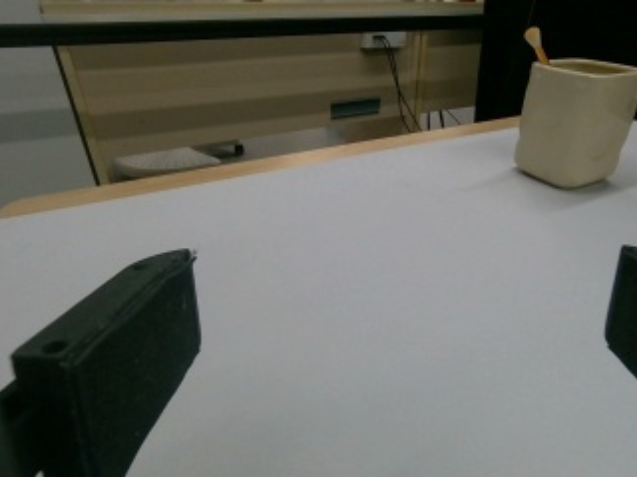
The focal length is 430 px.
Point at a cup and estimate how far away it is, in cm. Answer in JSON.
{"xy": [584, 92], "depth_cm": 37.2}
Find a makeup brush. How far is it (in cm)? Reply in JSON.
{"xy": [542, 60], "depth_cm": 40.4}
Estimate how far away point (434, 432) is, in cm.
19.1
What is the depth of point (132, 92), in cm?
125.2
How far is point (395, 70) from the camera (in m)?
1.636
